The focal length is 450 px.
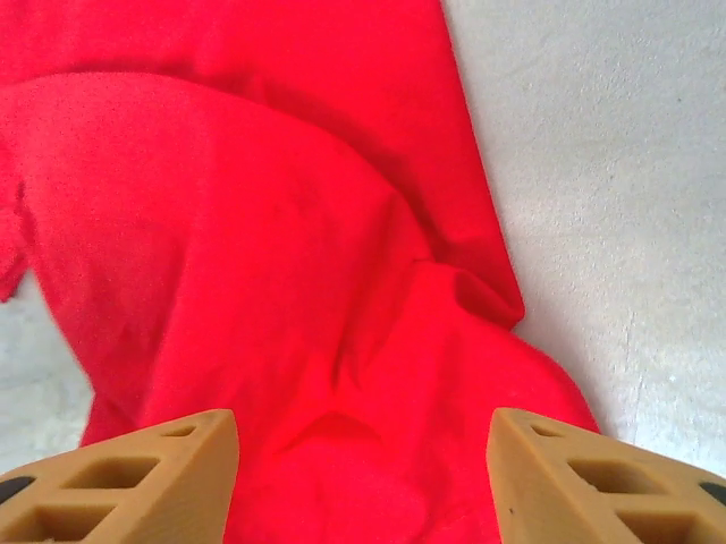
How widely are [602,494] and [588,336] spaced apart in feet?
0.348

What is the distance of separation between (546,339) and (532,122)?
0.079 metres

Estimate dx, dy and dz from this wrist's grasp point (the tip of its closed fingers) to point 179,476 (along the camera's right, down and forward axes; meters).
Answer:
(-0.028, -0.002, -0.026)

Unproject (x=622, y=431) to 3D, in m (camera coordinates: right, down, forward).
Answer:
(0.090, 0.056, 0.152)

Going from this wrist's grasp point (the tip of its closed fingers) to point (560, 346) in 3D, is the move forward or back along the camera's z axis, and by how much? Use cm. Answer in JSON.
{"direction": "forward", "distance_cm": 6.8}

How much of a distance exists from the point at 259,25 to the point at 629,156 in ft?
0.610

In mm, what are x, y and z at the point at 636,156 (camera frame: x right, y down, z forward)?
(90, -36, 144)

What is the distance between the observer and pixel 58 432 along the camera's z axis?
421mm

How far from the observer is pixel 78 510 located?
6.0 cm

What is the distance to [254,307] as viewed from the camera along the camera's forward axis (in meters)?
0.217

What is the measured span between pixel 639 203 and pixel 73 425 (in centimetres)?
46.5

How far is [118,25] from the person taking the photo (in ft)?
0.997

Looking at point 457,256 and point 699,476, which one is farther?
point 457,256

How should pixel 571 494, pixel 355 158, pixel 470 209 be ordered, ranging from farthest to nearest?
pixel 355 158, pixel 470 209, pixel 571 494

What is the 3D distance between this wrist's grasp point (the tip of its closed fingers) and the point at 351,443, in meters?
0.121

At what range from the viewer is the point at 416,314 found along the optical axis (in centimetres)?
18.7

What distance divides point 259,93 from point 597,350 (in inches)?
7.78

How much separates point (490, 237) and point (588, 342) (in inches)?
2.01

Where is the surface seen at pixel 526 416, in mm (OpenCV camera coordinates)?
(32, 29, 87)

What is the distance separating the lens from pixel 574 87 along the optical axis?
0.501 feet

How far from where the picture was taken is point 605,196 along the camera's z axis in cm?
15.0

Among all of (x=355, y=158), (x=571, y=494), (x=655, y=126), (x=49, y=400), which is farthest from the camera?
(x=49, y=400)

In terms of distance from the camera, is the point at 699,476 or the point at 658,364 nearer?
the point at 699,476

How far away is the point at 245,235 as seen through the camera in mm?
218

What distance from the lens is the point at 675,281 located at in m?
0.141

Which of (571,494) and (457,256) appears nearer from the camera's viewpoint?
(571,494)

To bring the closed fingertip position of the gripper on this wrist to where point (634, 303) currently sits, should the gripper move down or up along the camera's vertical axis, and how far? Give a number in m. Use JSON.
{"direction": "up", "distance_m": 0.023}
